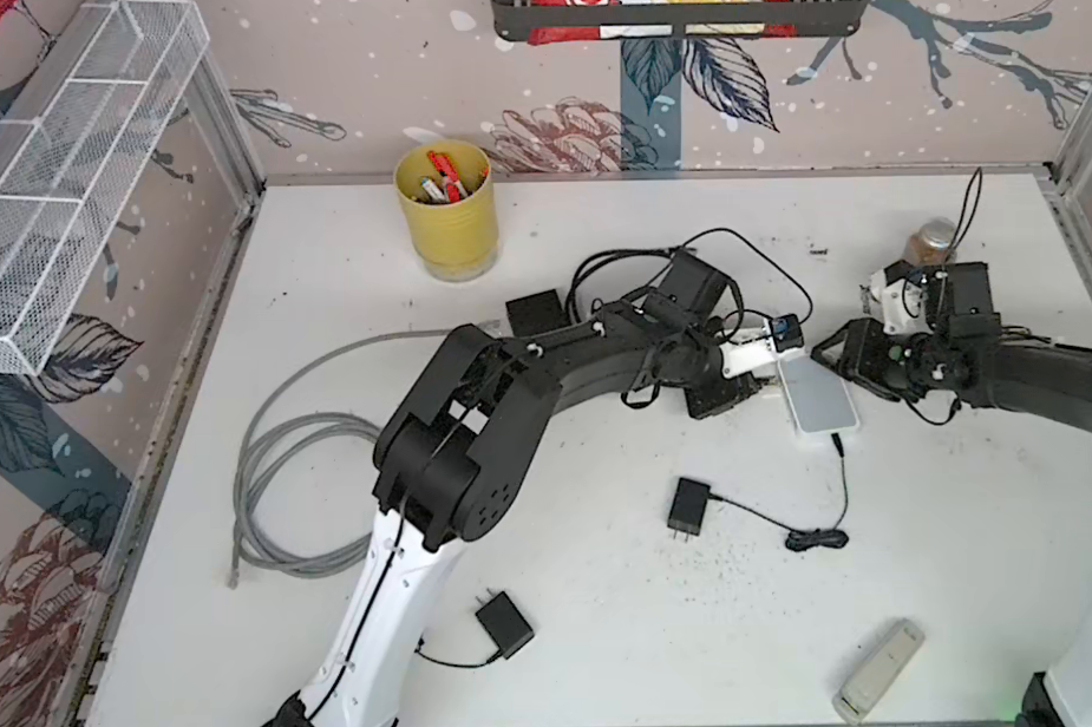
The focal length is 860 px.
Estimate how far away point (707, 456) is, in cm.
95.3
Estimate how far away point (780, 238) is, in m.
1.159
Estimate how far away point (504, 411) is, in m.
0.592
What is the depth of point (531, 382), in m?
0.594
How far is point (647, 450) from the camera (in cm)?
96.0
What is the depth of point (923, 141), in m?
1.235
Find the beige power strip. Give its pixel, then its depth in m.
(894, 650), 0.790 m
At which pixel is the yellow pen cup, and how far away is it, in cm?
(445, 188), 105.9 cm
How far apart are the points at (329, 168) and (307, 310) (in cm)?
26.4
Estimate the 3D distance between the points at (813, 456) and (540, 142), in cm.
58.2
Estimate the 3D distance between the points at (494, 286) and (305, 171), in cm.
37.6
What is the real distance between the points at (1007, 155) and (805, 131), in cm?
30.2
